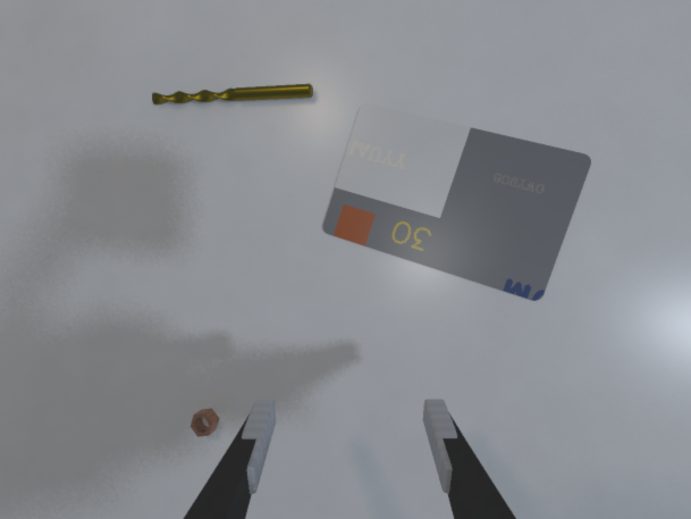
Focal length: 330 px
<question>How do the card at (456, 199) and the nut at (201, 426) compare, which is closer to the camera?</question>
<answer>card</answer>
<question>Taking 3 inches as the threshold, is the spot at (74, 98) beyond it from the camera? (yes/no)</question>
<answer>yes</answer>
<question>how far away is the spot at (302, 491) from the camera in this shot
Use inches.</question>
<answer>5.4</answer>
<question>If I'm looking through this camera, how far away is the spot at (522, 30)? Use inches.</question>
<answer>4.7</answer>
